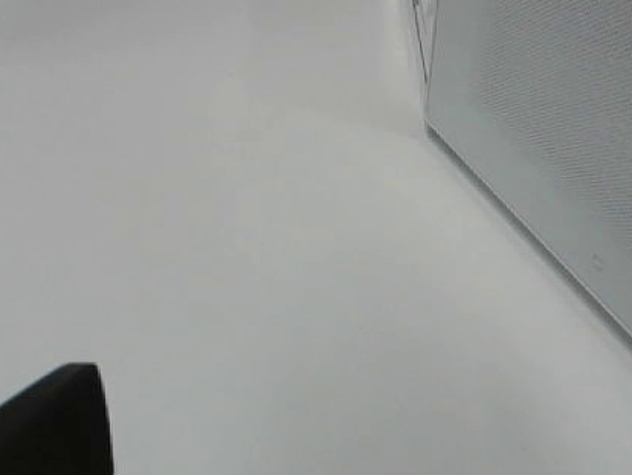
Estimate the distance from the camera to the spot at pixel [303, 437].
About 38.4 cm.
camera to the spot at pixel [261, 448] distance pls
Maybe 38.2 cm.
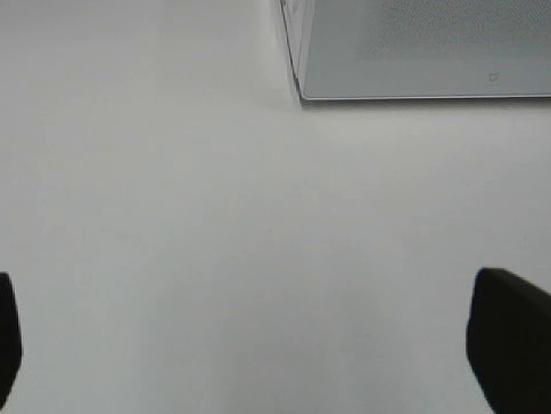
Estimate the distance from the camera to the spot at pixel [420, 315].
About 38.8 cm.
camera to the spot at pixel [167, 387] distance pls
Maybe 34.8 cm.
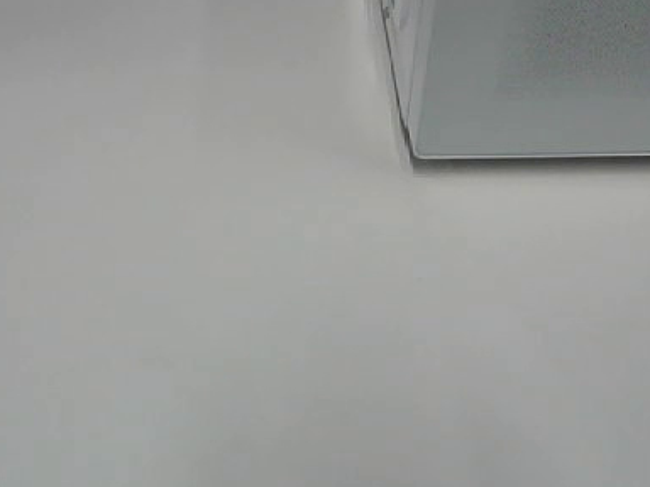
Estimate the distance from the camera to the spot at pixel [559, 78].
About 47.1 cm.
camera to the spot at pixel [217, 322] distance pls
Maybe 43.5 cm.
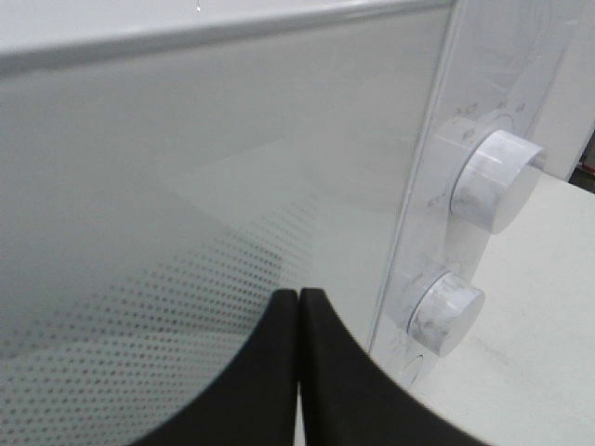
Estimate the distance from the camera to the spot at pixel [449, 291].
About 20.3 cm.
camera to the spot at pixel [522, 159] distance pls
Maybe 16.1 cm.
